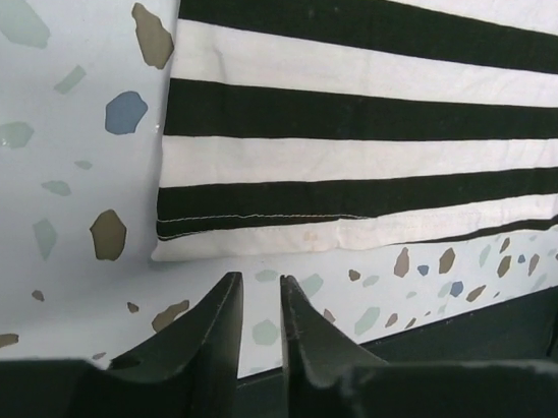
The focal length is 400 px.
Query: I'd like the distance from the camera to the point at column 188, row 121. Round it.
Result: 14 cm
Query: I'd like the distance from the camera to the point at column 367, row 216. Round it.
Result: 20 cm
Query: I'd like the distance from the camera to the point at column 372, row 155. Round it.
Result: 19 cm
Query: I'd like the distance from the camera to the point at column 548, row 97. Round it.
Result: 24 cm
